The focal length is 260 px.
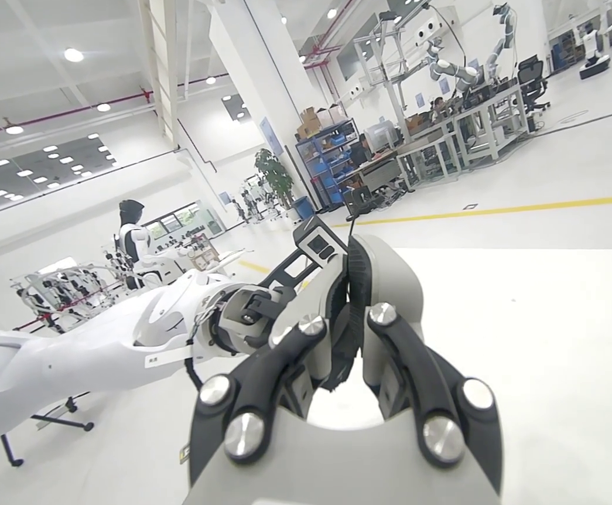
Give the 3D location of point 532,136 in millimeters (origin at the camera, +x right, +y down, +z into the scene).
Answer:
(3233, -1652, 3242)

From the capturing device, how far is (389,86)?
3873 mm

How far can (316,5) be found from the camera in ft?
19.609

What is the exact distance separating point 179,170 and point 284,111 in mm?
3941

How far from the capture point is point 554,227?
1.518 m

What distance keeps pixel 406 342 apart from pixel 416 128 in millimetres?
4709

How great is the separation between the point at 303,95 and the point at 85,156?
5487 millimetres

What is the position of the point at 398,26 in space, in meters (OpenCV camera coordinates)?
(1.489, -3.589, 3.943)

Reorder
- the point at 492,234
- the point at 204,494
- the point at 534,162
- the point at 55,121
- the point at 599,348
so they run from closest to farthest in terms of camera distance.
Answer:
the point at 204,494
the point at 599,348
the point at 492,234
the point at 534,162
the point at 55,121

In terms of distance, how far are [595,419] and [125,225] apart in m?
3.171

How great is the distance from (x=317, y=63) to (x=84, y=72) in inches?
201.62

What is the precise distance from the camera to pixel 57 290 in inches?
210.91

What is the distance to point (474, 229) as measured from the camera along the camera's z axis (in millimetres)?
2004

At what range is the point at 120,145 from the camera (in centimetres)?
710.4

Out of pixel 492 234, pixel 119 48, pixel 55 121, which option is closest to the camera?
pixel 492 234

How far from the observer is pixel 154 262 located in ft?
8.934

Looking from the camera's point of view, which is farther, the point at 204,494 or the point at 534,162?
the point at 534,162

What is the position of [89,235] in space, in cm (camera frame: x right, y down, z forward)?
(-473.2, -37.5, 672.4)

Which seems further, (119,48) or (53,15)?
(119,48)

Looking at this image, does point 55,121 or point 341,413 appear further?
point 55,121

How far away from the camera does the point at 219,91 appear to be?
23.230ft

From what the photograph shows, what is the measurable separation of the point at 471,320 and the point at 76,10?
743.3cm

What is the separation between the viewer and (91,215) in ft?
22.095
